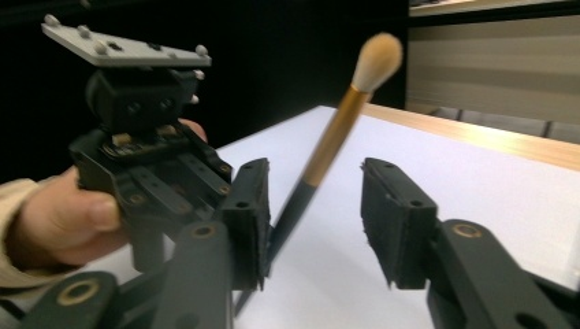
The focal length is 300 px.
The distance from the camera to the spot at pixel [242, 229] is 7.2cm.
The distance from the camera to the spot at pixel [289, 85] is 147.1cm.
The distance from the camera to the spot at pixel [185, 148] is 19.5cm.
The distance from the camera to the spot at pixel [308, 303] is 23.6cm.
The distance from the camera to the spot at pixel [246, 40] is 129.3cm.
